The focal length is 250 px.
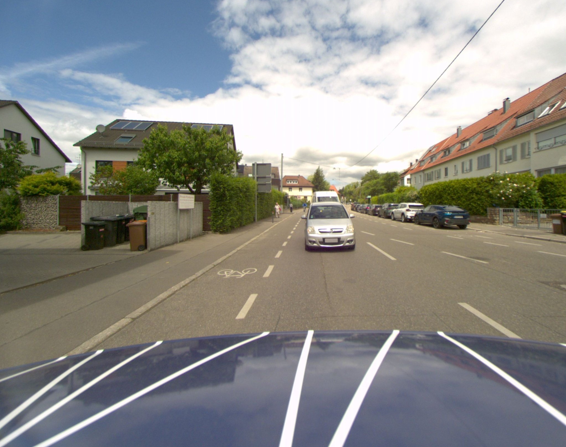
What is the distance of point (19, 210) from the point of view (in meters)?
14.5

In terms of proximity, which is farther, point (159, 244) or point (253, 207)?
point (253, 207)

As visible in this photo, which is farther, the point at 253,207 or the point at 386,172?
the point at 386,172

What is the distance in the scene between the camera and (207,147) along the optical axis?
12.6 meters

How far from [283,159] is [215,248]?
100ft

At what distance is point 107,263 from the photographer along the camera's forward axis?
7816 mm

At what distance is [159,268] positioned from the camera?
23.8ft

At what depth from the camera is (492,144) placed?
938 inches

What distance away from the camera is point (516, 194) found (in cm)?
1429

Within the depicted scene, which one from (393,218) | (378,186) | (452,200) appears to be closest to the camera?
(452,200)

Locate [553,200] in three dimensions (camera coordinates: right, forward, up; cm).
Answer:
(1698, 1390, 142)

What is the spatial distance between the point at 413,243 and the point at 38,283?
435 inches

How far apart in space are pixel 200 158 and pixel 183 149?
6.23ft

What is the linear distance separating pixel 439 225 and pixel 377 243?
7.20m

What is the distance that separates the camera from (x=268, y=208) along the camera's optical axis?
23.9m

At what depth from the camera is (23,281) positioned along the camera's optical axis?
619 centimetres

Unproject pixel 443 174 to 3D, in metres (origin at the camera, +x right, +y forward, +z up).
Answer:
(24.99, 36.01, 7.58)

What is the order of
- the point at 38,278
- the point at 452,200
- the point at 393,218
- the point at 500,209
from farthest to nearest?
the point at 393,218 > the point at 452,200 > the point at 500,209 > the point at 38,278

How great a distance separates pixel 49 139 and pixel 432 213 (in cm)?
3681

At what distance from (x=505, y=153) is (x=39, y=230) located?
36.4 m

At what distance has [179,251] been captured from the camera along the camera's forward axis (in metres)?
9.40

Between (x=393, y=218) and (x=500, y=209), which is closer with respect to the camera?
(x=500, y=209)

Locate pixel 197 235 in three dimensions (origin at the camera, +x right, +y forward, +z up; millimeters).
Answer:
(-3799, 12154, -477)
